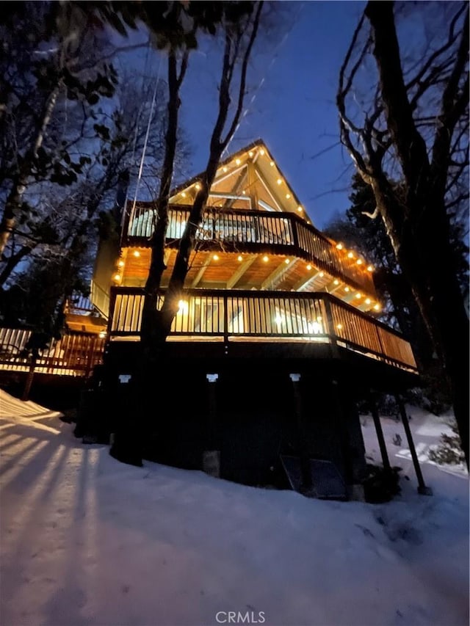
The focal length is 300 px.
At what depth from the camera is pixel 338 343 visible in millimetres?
7852

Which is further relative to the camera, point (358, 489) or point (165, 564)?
point (358, 489)

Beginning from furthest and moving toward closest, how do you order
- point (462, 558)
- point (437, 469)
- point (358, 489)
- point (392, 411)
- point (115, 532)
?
point (392, 411), point (437, 469), point (358, 489), point (462, 558), point (115, 532)

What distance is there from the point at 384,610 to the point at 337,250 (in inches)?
438

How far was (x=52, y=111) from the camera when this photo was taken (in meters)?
8.36

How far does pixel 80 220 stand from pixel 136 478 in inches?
272

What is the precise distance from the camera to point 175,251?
9969 millimetres

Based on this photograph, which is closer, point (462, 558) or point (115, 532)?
point (115, 532)

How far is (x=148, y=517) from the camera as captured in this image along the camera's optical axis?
3436mm

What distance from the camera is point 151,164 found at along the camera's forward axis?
1163cm

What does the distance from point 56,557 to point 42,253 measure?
6.71 metres

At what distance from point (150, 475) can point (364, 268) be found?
38.5 feet

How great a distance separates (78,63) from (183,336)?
7.67 metres

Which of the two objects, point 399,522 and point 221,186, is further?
point 221,186

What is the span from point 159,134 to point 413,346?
65.5 feet

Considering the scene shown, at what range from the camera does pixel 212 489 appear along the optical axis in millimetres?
4582

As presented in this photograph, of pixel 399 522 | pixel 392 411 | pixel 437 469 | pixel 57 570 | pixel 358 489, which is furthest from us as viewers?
pixel 392 411

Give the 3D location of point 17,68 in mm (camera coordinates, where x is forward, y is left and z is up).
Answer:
(6516, 4670, 5263)

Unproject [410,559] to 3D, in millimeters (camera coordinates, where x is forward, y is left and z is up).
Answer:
(4168, -2411, -3397)

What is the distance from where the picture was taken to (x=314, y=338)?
8102mm

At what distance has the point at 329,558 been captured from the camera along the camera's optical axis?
3510 millimetres

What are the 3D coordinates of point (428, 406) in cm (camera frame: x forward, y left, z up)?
(1772, -1132, -546)

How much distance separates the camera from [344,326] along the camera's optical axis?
8320 millimetres
